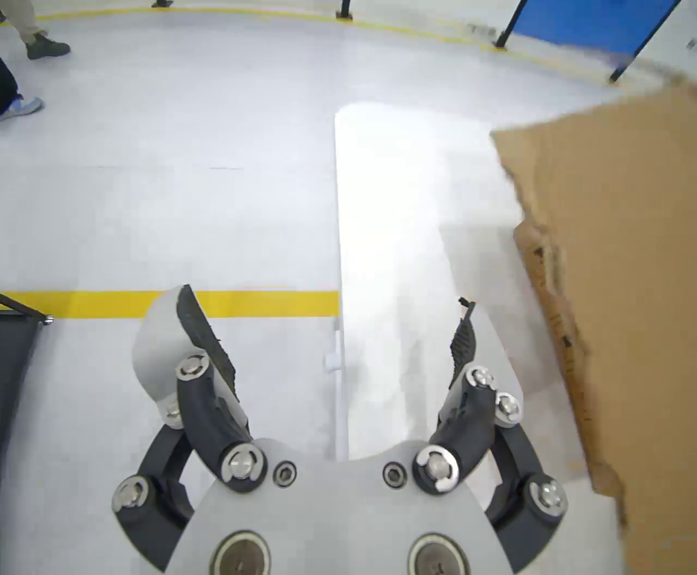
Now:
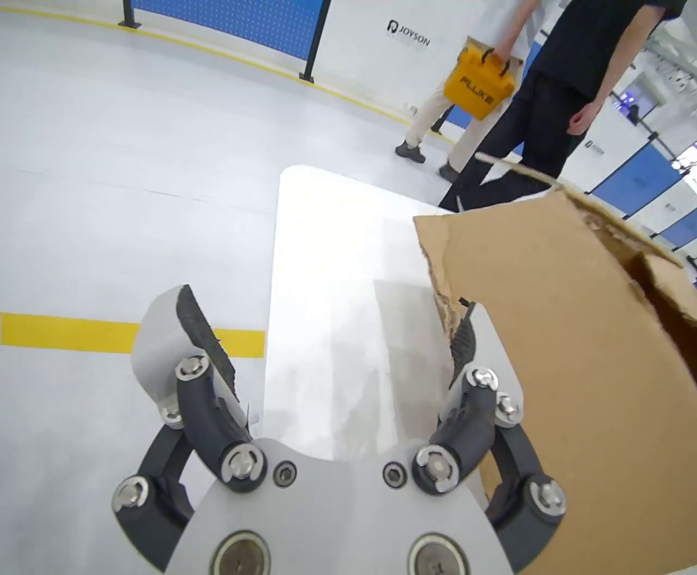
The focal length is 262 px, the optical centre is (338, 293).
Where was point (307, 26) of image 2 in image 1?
out of view
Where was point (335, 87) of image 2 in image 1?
[378, 18]
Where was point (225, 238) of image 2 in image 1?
[281, 205]
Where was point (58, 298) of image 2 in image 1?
[150, 276]
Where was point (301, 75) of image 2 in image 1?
[338, 14]
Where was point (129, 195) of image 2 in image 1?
[192, 176]
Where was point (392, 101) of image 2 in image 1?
[445, 20]
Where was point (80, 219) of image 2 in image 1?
[155, 204]
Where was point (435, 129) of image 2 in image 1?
[500, 45]
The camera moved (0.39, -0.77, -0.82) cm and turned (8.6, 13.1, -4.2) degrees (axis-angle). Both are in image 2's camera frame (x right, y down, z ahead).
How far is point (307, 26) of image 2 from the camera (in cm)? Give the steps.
Match in image 1: out of view, so can't triangulate
Depth ≈ 197.8 cm
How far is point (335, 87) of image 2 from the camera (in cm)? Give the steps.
Match in image 1: (378, 18)
Lens distortion: too large to triangulate
Depth ≈ 238.5 cm
